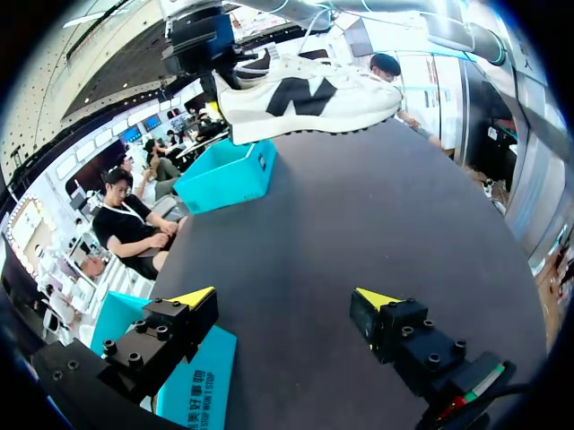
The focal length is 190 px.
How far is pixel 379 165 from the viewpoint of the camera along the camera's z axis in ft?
1.700

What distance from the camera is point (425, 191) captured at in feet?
1.254

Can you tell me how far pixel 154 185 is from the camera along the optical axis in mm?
2118

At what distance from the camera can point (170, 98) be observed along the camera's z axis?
5160 millimetres

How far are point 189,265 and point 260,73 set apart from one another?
1.561ft

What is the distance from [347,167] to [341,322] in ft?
1.487

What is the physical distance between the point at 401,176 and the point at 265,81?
43.5cm

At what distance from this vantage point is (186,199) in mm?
603

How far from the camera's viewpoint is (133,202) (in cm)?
108.6

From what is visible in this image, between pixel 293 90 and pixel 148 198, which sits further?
pixel 148 198

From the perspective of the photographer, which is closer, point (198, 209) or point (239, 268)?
point (239, 268)

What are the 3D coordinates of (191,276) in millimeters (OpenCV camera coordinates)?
(-242, 147, 432)

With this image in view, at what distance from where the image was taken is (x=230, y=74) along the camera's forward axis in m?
0.207

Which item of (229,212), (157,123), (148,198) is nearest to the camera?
(229,212)

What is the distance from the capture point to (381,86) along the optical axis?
0.199m

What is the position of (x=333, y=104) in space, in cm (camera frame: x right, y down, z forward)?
(6.5, -15.7, 22.0)

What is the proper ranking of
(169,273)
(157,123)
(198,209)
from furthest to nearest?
1. (157,123)
2. (198,209)
3. (169,273)

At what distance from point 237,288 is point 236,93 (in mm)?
355

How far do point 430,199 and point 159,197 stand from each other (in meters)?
2.713

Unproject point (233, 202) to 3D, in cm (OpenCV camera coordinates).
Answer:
(-16.9, -5.7, 60.3)

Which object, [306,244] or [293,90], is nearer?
[293,90]

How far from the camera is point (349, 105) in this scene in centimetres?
21.5

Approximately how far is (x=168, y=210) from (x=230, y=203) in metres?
1.450
